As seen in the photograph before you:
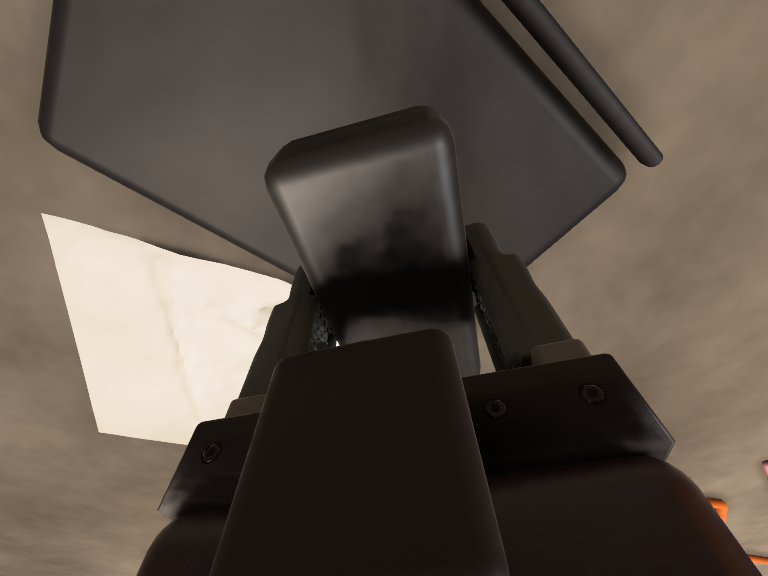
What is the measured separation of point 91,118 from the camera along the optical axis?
237 mm

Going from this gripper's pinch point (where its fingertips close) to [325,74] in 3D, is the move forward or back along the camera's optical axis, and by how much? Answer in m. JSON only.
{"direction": "forward", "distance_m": 0.066}

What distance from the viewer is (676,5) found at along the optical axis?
234 mm

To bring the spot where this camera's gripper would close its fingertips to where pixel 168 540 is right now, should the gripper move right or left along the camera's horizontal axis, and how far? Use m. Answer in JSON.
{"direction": "left", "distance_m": 0.044}

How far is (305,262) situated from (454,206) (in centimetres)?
5.3

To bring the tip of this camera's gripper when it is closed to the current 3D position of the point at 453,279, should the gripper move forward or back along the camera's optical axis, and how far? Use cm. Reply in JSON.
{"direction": "back", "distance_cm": 3.8}

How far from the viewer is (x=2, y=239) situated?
330 mm

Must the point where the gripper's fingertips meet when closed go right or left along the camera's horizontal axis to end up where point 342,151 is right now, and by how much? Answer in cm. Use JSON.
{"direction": "left", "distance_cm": 1.7}

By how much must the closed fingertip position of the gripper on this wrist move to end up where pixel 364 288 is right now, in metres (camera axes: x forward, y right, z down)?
(-0.036, -0.012, 0.010)

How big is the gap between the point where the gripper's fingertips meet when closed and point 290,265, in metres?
0.183

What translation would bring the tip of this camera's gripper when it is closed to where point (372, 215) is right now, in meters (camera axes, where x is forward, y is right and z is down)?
(-0.053, -0.009, -0.013)

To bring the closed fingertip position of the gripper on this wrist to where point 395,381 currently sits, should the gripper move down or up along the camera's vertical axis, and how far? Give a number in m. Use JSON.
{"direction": "down", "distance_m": 0.023}

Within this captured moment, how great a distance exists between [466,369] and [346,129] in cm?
10.8

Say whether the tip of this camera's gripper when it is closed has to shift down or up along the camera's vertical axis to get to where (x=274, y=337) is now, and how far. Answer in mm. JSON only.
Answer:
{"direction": "down", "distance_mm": 26}

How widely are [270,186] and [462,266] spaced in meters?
0.068

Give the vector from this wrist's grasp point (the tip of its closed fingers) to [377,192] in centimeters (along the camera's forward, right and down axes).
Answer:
(-5.7, -0.7, -1.9)

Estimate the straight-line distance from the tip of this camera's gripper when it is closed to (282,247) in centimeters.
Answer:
17.6

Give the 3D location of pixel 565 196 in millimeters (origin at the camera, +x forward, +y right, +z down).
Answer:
(280, 151, -76)

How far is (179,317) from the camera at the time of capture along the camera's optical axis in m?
0.385

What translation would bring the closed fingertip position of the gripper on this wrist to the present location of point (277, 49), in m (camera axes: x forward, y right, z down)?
(0.058, -0.074, -0.144)
